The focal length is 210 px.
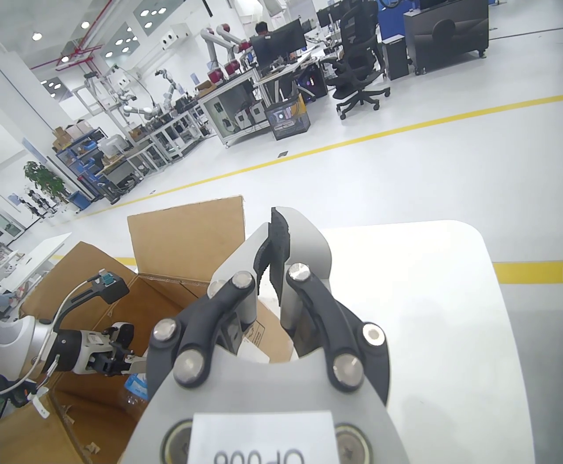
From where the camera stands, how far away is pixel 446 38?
2.211 metres

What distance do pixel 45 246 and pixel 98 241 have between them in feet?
4.959

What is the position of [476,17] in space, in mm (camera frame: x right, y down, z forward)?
(2292, -2339, 1966)

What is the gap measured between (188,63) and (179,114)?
4.512ft

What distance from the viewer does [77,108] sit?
4.688m

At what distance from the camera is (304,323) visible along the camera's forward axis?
8.1 cm

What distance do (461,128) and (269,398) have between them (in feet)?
7.627

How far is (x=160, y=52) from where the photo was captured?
187.49 inches

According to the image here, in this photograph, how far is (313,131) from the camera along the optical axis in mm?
2748

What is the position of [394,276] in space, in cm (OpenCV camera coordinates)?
(21.0, 9.1, 35.9)

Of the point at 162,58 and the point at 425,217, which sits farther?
the point at 162,58

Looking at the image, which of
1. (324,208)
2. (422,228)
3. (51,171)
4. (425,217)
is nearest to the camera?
(422,228)

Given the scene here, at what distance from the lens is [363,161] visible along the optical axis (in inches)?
72.07

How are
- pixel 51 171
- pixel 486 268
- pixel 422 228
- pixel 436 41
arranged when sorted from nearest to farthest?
pixel 486 268, pixel 422 228, pixel 436 41, pixel 51 171

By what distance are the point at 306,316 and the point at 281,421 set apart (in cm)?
3.6

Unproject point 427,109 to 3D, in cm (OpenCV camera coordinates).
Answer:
(153.3, -115.0, 197.6)

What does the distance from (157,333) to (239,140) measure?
4139mm

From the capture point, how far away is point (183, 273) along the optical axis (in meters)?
0.336

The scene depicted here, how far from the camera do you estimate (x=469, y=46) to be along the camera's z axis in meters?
2.199

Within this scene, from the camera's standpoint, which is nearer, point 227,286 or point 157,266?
point 227,286

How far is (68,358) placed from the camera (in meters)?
0.264

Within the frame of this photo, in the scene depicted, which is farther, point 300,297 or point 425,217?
point 425,217

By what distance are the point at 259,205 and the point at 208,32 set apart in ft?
10.862
